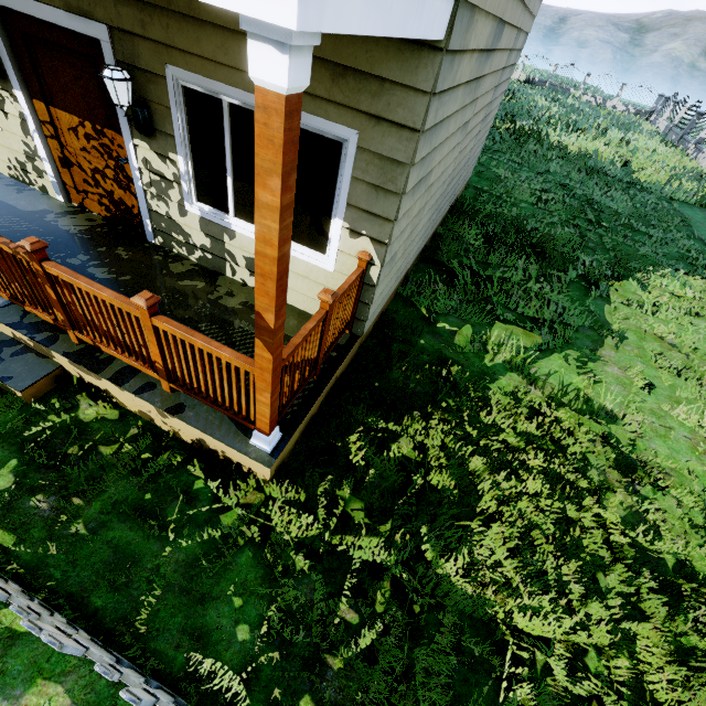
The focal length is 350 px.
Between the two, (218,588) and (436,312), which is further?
(436,312)

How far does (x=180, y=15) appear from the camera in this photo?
9.80ft

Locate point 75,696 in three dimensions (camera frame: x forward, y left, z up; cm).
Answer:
(217, 170, -211)

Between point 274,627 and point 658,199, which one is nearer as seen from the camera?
point 274,627

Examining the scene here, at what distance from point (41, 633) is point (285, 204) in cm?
231

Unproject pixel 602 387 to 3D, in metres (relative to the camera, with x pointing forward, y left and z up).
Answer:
(5.19, -3.67, -0.51)

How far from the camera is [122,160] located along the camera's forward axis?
4133 mm

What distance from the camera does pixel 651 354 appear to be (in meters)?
6.01

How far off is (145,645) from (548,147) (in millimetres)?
20000

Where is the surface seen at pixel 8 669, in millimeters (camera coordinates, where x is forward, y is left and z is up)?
(2189, 2138, -1960)

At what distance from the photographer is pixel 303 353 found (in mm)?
3094

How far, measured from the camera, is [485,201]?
9773 millimetres

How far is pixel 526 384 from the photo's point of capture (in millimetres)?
4918

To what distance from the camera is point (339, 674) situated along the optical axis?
96.4 inches

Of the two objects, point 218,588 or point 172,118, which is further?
point 172,118

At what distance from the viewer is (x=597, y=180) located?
1323cm

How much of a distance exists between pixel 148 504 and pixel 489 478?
10.7ft

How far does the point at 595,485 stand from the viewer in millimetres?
3904

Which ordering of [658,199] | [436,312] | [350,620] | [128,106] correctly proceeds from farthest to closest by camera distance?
[658,199] > [436,312] > [128,106] > [350,620]

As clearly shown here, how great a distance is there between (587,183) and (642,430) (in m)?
11.6

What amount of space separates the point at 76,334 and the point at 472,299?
5525mm

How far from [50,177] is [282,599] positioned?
606 cm

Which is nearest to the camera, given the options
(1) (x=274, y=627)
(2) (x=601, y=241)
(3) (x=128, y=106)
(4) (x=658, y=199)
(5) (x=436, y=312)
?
(1) (x=274, y=627)
